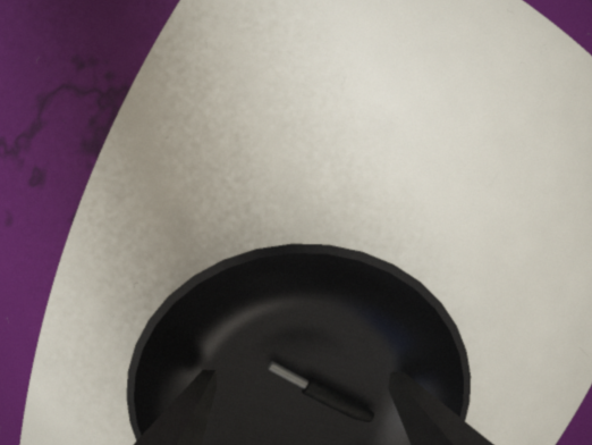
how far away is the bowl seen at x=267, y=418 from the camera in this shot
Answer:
Approximately 0.149 m.
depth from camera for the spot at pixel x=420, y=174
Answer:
Approximately 0.151 m.
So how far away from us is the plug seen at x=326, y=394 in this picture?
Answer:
Approximately 0.142 m.
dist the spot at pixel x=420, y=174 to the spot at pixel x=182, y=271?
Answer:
Approximately 0.106 m.
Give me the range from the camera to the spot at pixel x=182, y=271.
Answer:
Approximately 0.149 m.
